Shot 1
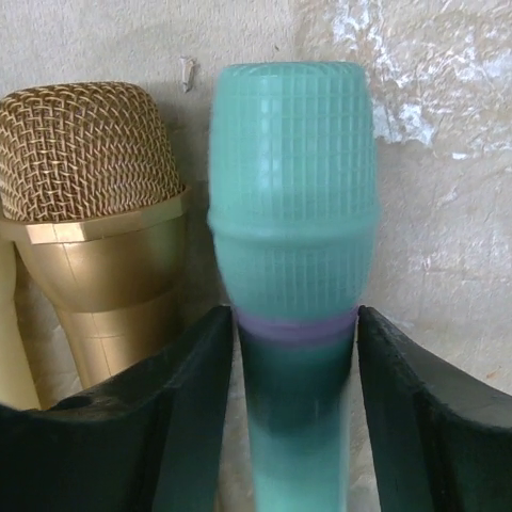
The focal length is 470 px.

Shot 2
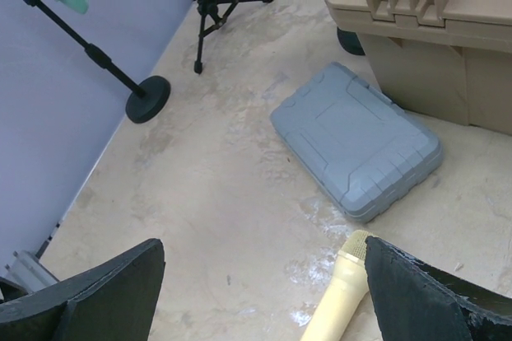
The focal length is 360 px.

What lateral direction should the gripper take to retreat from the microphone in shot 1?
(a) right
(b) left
(a) right
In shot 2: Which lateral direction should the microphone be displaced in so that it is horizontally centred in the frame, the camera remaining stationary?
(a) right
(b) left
(b) left
